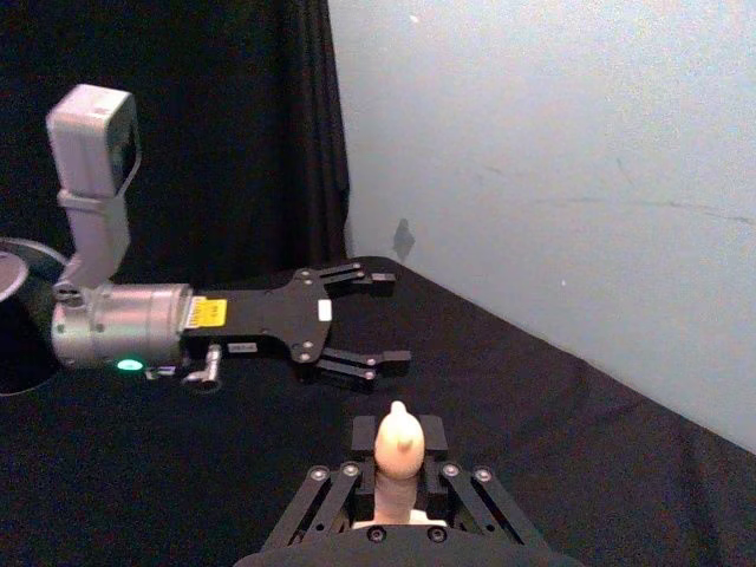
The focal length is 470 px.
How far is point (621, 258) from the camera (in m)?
0.431
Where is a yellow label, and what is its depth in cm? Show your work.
Location: (208, 312)
Edge pixels: (191, 311), (225, 315)
Apparent span = √((225 − 191)² + (315 − 311)²) = 34 px
Actual span ≈ 2.3 cm
Depth = focal length × actual span / apparent span = 470 × 2.3 / 34 = 31.8 cm
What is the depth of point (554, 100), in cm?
46.0
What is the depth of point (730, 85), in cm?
32.7
